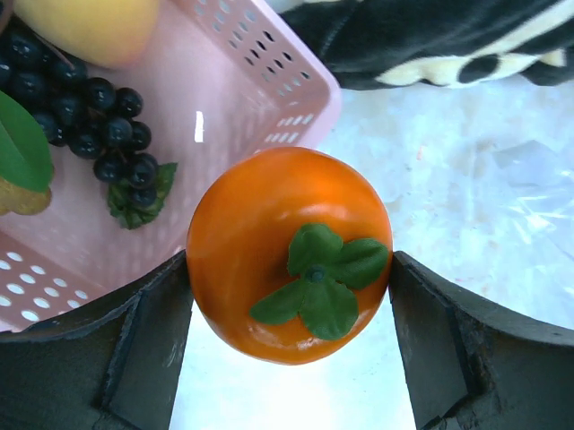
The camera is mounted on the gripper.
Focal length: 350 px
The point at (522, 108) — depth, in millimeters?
351 millimeters
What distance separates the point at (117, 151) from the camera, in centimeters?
21.6 centimeters
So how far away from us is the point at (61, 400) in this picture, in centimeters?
6.4 centimeters
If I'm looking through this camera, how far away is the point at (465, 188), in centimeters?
34.3 centimeters
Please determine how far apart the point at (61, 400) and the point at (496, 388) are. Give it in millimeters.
82 millimeters
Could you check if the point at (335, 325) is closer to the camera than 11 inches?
yes
